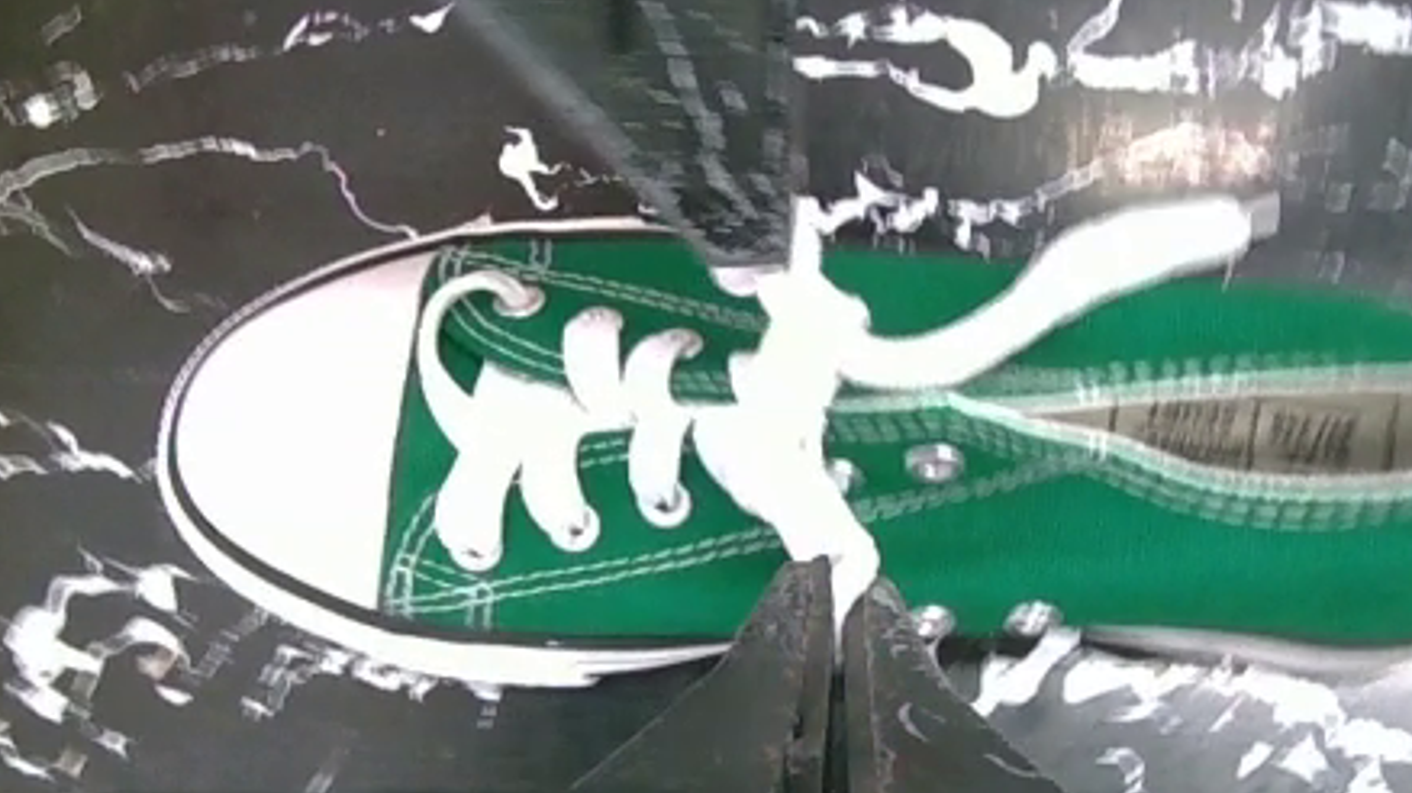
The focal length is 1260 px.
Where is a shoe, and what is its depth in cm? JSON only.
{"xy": [507, 456], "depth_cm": 21.5}
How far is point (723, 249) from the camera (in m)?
0.18
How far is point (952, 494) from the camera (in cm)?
19.9
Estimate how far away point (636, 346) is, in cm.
21.8
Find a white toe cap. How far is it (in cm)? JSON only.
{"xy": [275, 449], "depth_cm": 23.3}
